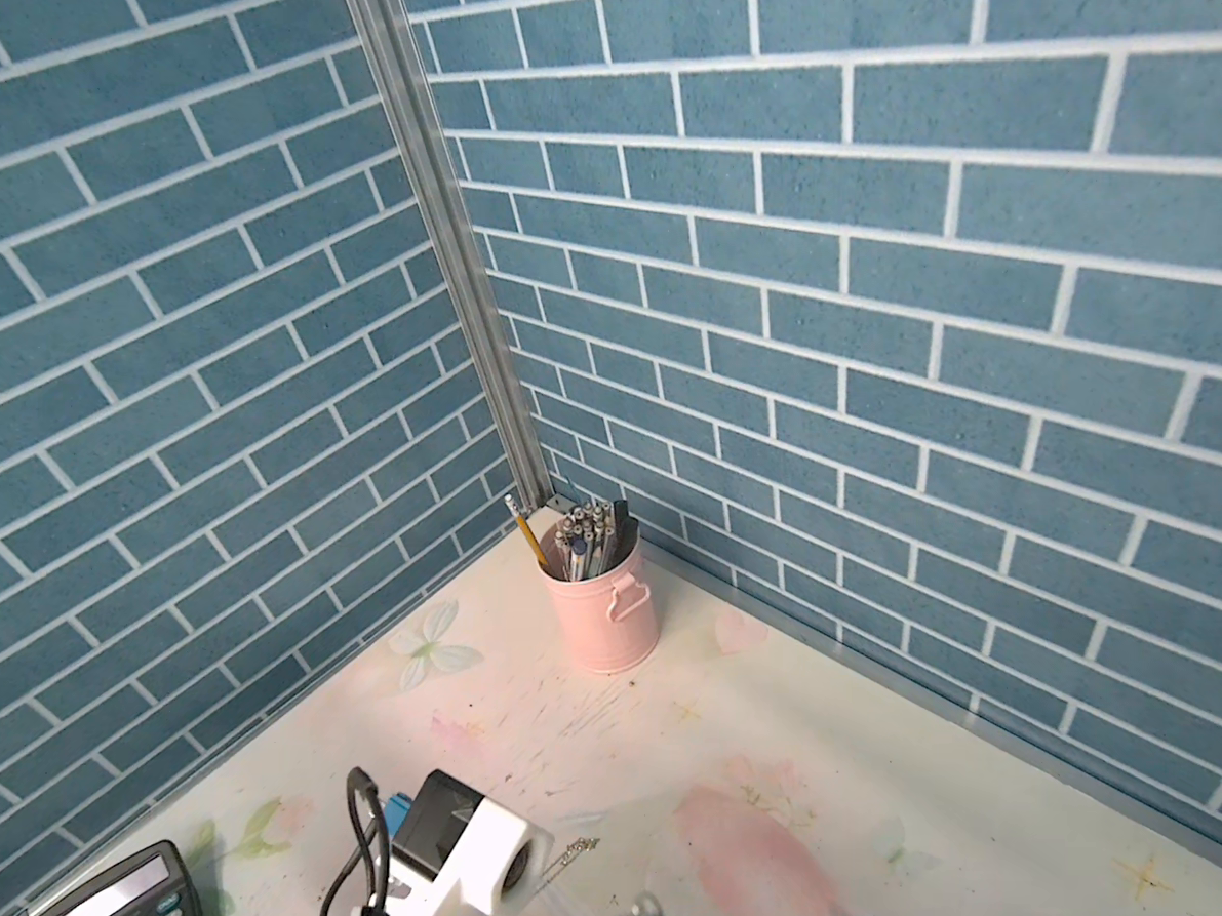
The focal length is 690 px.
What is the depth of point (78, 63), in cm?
48.2
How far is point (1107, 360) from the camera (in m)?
0.355
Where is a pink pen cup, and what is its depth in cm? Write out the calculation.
Location: (607, 619)
Opposite edges: (561, 627), (651, 598)
Size in pixels = sqrt((651 - 561)^2 + (627 - 598)^2) = 95 px
Real size ≈ 8.5 cm
Depth = focal length * real size / size in pixels = 690 * 8.5 / 95 = 61.7 cm
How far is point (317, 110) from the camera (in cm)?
59.4
